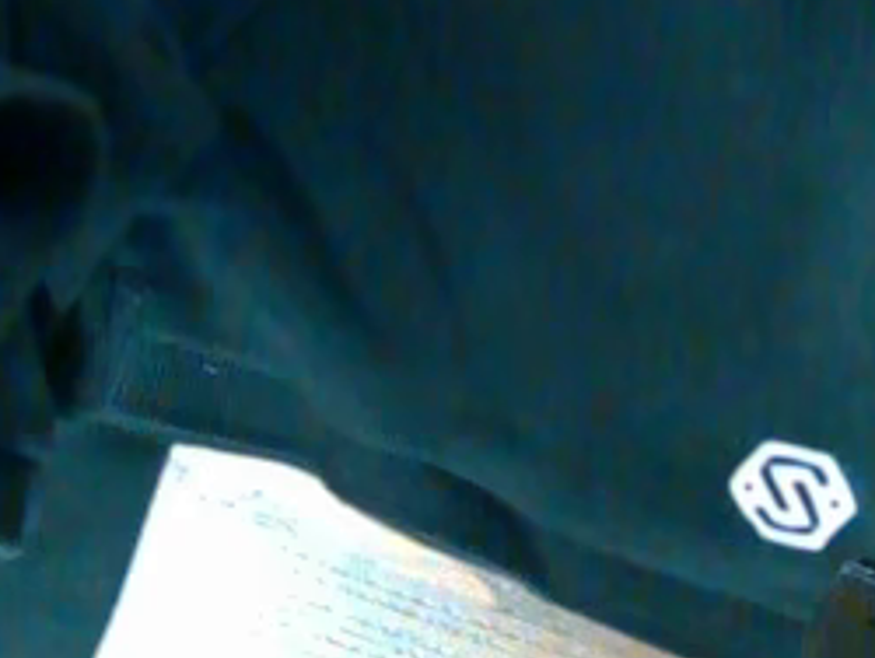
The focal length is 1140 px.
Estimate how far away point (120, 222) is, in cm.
15.8
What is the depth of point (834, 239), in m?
0.19
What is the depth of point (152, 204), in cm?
17.3
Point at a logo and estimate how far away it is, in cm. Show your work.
Pixel: (785, 488)
Edge pixels: (753, 454), (832, 533)
Size in the image = √((832 − 753)² + (533 − 454)²) = 112 px
Actual size ≈ 1.9 cm
Depth = focal length × actual size ÷ size in the image = 1140 × 1.9 ÷ 112 = 19.3 cm
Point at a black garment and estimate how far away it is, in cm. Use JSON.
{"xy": [257, 43], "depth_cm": 17.8}
